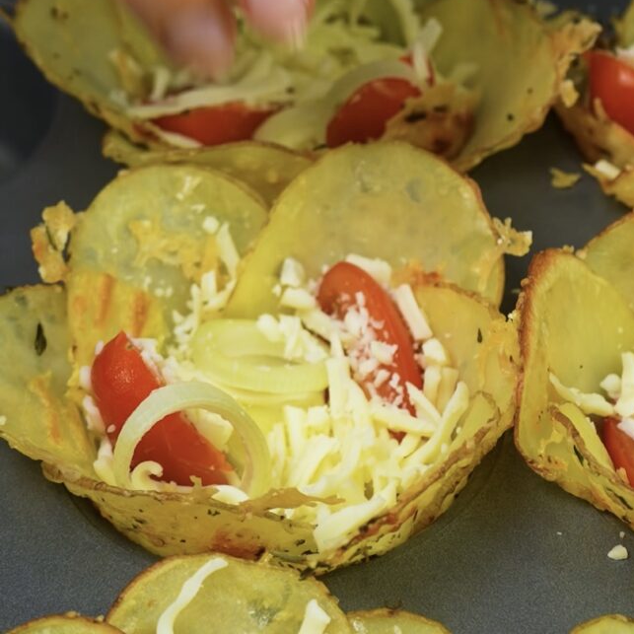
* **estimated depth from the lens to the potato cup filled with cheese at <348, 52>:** 0.386 m.
